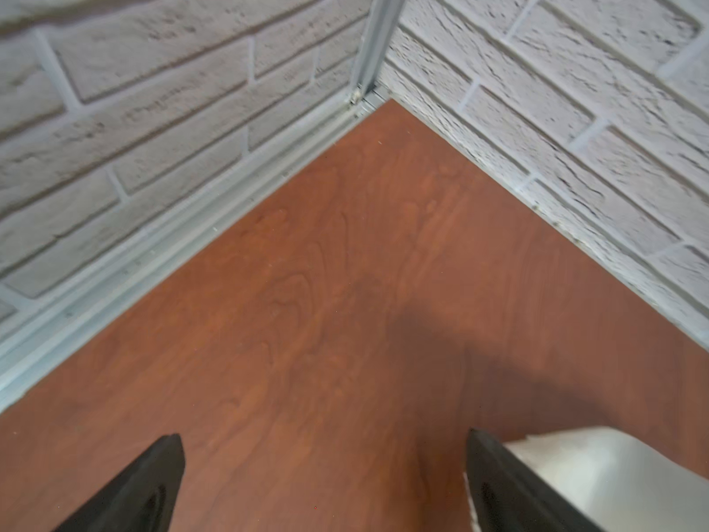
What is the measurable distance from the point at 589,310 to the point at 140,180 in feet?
1.725

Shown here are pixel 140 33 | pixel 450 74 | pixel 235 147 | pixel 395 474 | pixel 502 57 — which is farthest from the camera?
pixel 450 74

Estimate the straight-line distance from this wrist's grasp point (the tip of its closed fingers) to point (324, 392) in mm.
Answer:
174

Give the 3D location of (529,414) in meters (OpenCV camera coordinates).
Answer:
(0.174, 0.140, 0.315)

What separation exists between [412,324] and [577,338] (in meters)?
0.215

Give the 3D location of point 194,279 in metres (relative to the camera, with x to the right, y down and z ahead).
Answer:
(-0.148, 0.012, 0.262)

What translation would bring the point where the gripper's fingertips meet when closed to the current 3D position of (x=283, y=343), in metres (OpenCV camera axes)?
(-0.056, 0.013, 0.171)

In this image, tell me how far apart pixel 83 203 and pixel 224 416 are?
0.195 meters

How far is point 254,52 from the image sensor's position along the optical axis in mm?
282

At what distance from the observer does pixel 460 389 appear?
11.85 inches

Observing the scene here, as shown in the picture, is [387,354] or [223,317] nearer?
[223,317]

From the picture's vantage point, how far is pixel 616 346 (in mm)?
394

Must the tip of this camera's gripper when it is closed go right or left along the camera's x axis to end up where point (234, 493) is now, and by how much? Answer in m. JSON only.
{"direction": "left", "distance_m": 0.080}

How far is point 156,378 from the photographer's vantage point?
0.725ft

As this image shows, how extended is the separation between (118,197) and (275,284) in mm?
155

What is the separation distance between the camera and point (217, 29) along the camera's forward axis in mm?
233

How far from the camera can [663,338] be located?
1.401ft

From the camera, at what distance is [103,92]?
7.35 inches

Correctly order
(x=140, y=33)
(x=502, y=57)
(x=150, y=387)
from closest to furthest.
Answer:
(x=140, y=33) → (x=150, y=387) → (x=502, y=57)

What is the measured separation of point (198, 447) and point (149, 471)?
0.175 meters

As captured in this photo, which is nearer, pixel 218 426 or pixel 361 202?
pixel 218 426

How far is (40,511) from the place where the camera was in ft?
0.557

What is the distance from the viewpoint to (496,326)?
1.144 feet

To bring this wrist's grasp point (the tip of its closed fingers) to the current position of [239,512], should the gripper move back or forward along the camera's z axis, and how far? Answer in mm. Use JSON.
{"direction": "forward", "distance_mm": 111}

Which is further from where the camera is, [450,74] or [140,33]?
[450,74]

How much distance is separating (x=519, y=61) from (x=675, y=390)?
417 millimetres

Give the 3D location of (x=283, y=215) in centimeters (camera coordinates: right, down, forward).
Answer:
(-7.8, -5.0, 32.0)
